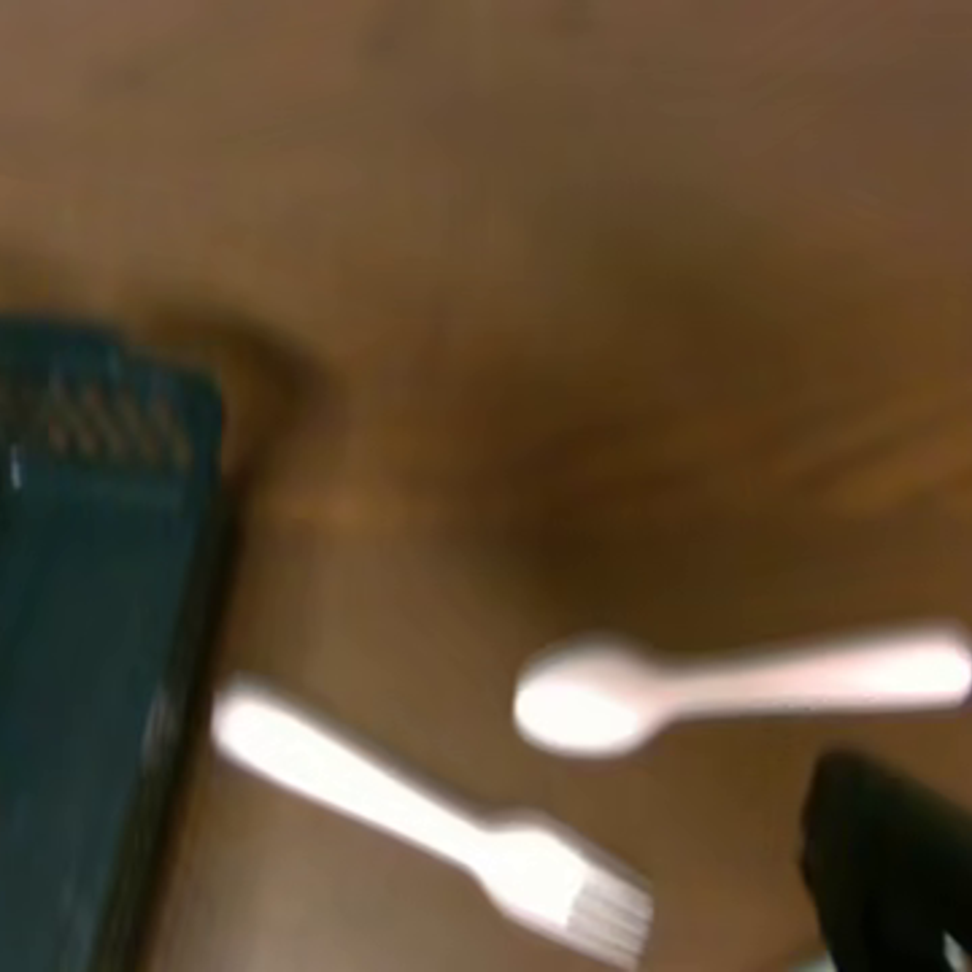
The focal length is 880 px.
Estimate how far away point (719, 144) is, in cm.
39.3
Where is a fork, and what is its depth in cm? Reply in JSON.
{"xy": [565, 892], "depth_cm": 28.8}
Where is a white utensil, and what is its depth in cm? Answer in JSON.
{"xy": [600, 692], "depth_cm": 30.6}
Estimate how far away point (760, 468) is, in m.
0.337
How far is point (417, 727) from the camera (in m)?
0.312
